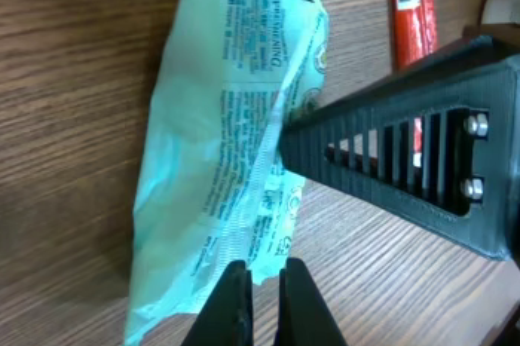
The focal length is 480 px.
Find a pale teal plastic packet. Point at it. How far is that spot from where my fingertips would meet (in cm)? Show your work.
Where the fingertips would meet: pixel (264, 284), depth ~ 9.5 cm
Pale teal plastic packet: pixel (239, 82), depth ~ 14.5 cm
Forward = object depth - fingertip depth = 14.5 - 9.5 = 5.0 cm
Right of the fingertips ~ -0.8 cm
Down from the fingertips ~ -4.3 cm
Straight-line distance = sqrt(forward**2 + right**2 + down**2) = sqrt(5.0**2 + (-0.8)**2 + (-4.3)**2) = 6.6 cm
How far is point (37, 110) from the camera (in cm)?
13.9
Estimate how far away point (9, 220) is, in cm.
13.8
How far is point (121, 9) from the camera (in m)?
0.152
